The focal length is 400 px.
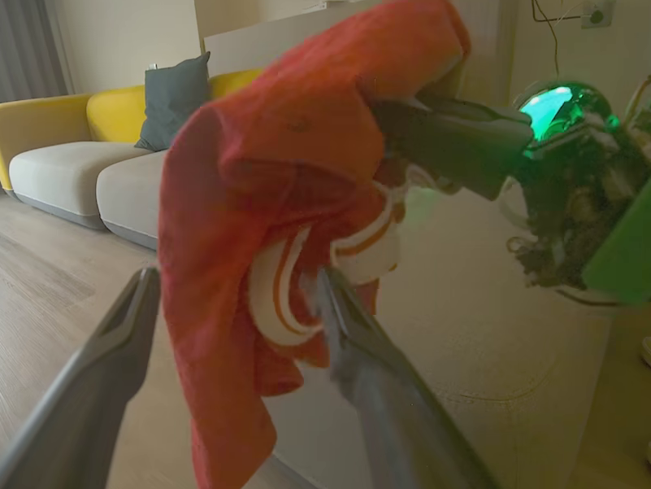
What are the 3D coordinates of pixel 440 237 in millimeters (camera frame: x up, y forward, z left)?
(10, 644, -169)

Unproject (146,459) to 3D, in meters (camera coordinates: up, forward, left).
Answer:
(-0.388, 0.678, 0.318)

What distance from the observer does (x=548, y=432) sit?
418 mm

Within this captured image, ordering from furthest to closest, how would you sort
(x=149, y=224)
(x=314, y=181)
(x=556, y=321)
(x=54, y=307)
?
1. (x=149, y=224)
2. (x=54, y=307)
3. (x=556, y=321)
4. (x=314, y=181)

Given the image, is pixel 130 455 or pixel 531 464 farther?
pixel 130 455

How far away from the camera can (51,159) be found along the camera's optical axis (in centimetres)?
169.4

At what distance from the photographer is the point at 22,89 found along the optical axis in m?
2.551

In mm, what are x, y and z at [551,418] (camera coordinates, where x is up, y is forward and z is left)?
(-166, 424, -213)

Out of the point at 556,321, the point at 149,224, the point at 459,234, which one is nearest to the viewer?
the point at 556,321

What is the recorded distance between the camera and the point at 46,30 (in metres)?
2.621

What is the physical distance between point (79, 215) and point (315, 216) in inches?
71.49

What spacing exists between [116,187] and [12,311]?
555 mm

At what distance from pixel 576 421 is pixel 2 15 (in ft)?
11.926

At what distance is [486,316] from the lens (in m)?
0.478

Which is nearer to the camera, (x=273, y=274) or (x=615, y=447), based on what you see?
(x=273, y=274)

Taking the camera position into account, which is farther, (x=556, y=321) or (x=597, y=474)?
(x=597, y=474)

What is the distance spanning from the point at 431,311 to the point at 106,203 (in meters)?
1.406

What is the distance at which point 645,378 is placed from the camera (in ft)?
3.012

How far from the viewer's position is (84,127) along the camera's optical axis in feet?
7.406

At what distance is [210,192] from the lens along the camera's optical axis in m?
0.122

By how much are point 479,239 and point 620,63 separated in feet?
3.864

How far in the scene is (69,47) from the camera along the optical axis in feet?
8.666

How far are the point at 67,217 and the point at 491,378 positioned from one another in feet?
6.203
